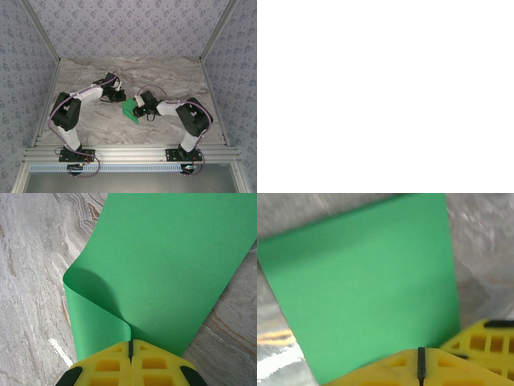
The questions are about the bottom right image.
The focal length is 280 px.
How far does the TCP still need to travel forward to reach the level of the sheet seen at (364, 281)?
55 mm
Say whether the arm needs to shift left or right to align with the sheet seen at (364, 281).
left
